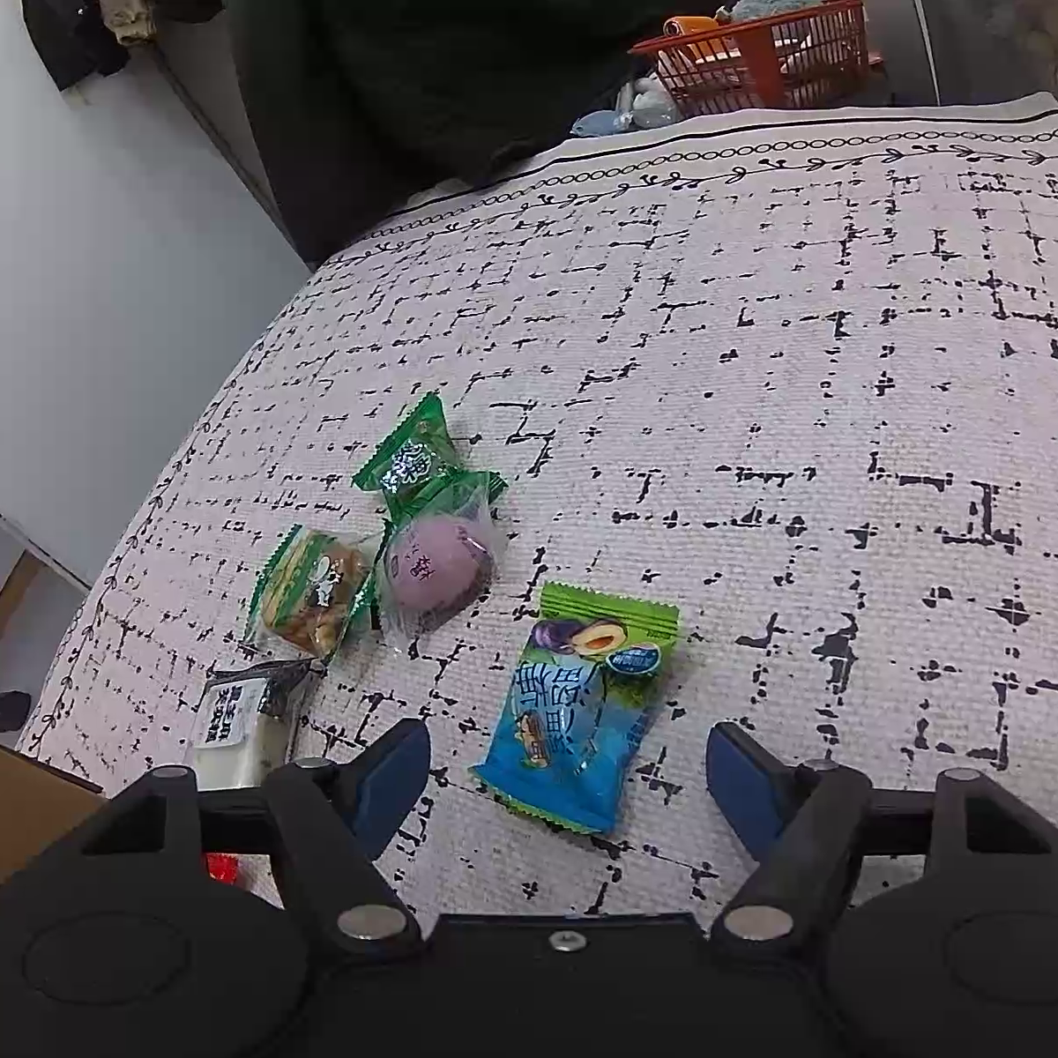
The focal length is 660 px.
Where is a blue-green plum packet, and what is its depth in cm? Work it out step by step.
Position in the image: (579, 709)
Edge pixels: (536, 817), (611, 595)
Apparent size = sqrt((611 - 536)^2 + (817 - 595)^2) = 234 px
Actual size ≈ 6.2 cm
Depth = focal length * actual size / apparent size = 660 * 6.2 / 234 = 17.5 cm
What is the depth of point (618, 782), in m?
0.158
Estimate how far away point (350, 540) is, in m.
0.282
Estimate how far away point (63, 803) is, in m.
0.214
